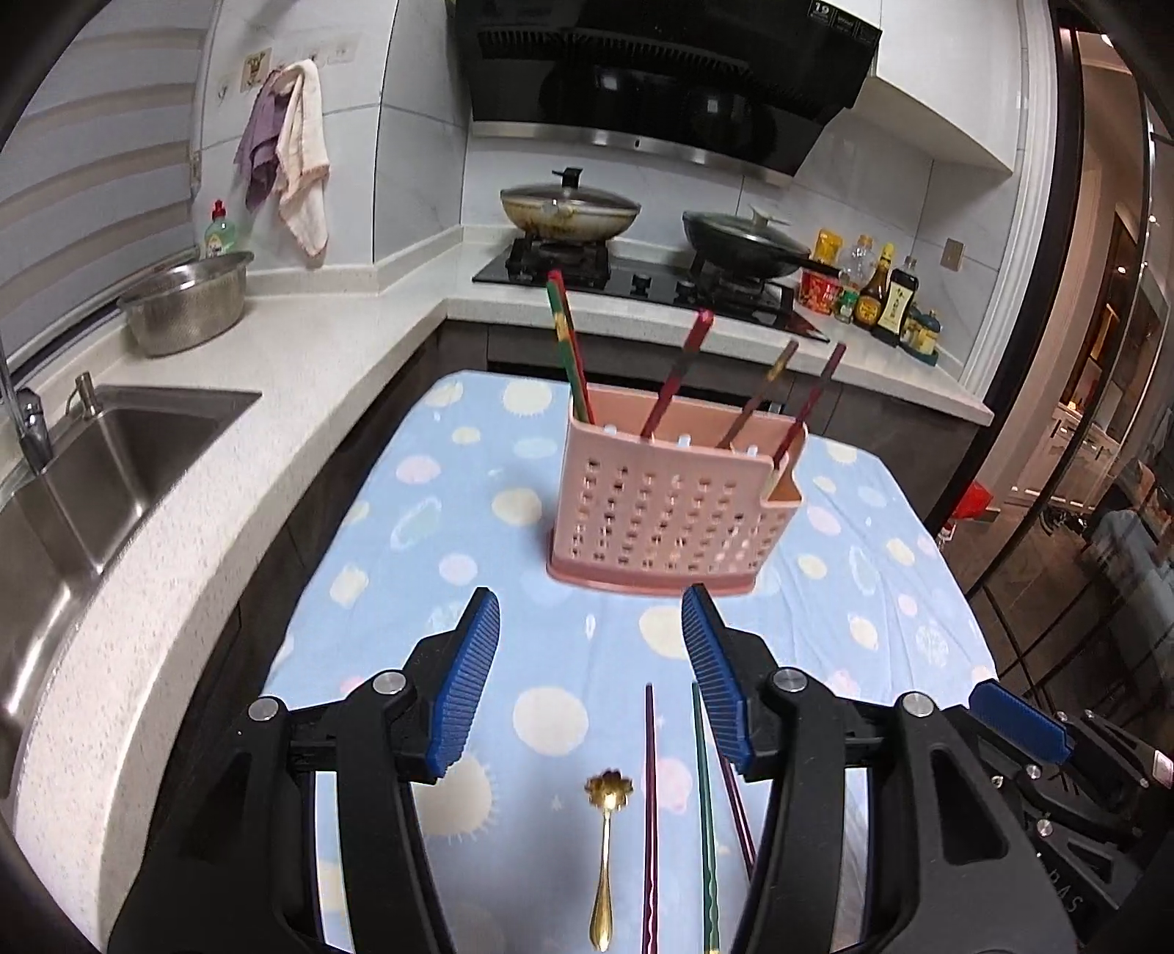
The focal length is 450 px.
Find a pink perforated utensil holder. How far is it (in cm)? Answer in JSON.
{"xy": [654, 518], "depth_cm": 31.2}
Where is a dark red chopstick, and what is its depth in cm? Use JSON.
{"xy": [703, 323], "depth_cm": 19.7}
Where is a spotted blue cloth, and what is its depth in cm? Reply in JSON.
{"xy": [858, 601], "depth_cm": 37.5}
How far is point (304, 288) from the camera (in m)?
0.678
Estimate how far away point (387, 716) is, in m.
0.068
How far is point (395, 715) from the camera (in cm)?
7.0
